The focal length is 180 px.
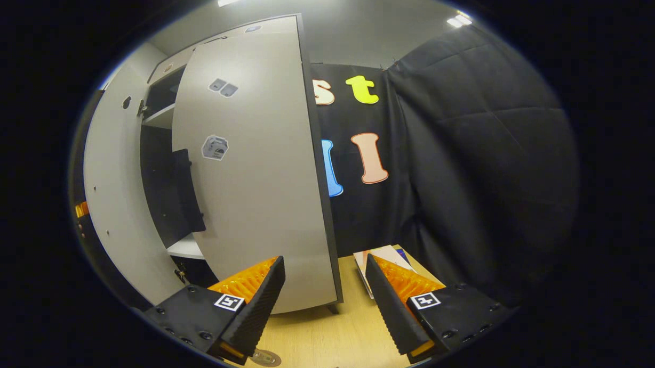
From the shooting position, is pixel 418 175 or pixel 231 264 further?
pixel 418 175

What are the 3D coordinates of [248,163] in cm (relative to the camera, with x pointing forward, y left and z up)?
(26.5, 13.4, 4.1)

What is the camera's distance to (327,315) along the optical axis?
408 mm

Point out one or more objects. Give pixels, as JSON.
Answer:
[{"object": "table", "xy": [328, 336]}]

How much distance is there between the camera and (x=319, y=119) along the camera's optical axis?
0.851m

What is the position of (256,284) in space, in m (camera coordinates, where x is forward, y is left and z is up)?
(0.090, 0.048, -0.078)

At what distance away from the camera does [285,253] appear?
0.997ft

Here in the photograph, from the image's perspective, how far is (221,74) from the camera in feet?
0.709

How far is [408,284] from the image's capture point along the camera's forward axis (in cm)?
8.4

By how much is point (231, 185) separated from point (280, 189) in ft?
0.293

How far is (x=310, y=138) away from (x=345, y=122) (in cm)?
68.7

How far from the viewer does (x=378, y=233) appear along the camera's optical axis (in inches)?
36.28

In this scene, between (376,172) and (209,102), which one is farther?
(376,172)

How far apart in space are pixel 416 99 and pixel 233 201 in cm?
103.6

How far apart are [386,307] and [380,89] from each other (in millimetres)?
1254

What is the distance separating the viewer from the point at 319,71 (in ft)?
2.879

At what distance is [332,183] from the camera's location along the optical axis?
80.2 centimetres

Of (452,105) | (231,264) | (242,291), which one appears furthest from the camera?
(452,105)
